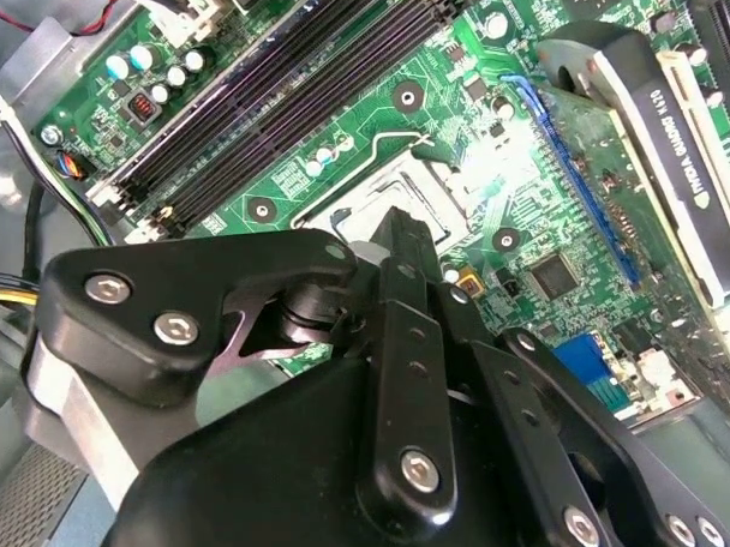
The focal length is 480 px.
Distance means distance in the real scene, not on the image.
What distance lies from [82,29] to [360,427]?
7.36 inches

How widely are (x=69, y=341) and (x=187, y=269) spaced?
23 millimetres

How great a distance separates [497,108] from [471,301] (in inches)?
3.49

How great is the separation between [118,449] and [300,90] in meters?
0.14

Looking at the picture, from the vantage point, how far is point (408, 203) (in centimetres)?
19.6

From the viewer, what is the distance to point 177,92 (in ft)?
0.57

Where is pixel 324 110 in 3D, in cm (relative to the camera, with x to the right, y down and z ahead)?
(-1.5, -6.1, 17.9)

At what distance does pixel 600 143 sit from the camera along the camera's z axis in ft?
0.44

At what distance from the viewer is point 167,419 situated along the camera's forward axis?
72 mm

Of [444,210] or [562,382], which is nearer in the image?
[562,382]

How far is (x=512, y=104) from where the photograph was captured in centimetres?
18.0

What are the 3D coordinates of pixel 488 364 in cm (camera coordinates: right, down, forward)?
(2.5, 1.8, 9.6)

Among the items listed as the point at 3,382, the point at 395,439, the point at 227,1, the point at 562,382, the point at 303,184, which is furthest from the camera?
the point at 3,382

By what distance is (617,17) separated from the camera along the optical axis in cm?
16.6

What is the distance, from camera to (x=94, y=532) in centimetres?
13.3

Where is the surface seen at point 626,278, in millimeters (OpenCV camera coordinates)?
(120, 2, 217)

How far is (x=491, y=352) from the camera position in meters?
0.10

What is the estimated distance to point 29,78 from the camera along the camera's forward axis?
18.0 centimetres

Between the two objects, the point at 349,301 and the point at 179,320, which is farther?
the point at 349,301

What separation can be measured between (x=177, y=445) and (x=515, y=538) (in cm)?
5.0

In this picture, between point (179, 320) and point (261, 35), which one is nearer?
point (179, 320)

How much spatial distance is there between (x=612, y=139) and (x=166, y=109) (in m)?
0.15

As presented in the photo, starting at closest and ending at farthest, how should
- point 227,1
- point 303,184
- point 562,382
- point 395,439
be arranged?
point 395,439 → point 562,382 → point 227,1 → point 303,184
